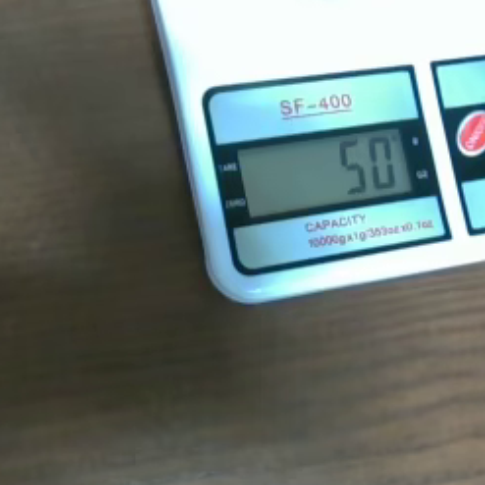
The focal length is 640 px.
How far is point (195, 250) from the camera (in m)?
0.195
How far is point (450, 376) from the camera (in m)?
0.197
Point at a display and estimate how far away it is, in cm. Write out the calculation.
Pixel: (340, 169)
Edge pixels: (244, 184), (405, 159)
Span in pixels = √((405 − 244)² + (184 − 159)²) = 163 px
Actual span ≈ 5.1 cm
Depth = focal length × actual span ÷ span in pixels = 640 × 5.1 ÷ 163 = 20.0 cm
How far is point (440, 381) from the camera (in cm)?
19.7
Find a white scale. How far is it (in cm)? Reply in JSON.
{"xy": [409, 101], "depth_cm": 19.4}
